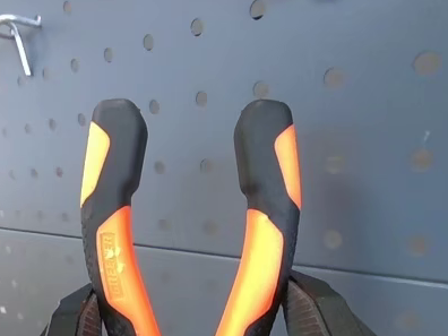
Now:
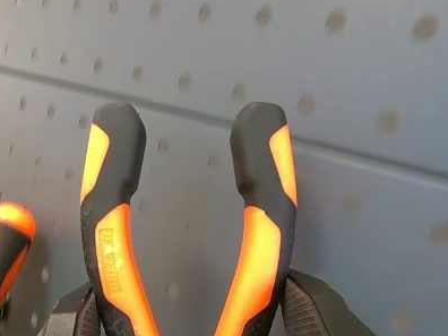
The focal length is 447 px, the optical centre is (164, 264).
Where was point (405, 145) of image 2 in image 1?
hidden
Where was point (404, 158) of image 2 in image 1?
hidden
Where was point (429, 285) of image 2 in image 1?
out of view
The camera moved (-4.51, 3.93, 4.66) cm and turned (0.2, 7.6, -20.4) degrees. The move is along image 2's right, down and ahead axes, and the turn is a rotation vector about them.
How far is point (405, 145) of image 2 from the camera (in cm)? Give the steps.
Match in image 1: hidden, so can't triangulate
Estimated depth ≈ 12.0 cm
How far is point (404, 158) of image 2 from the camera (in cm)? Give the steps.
Match in image 1: hidden, so can't triangulate
Estimated depth ≈ 12.1 cm
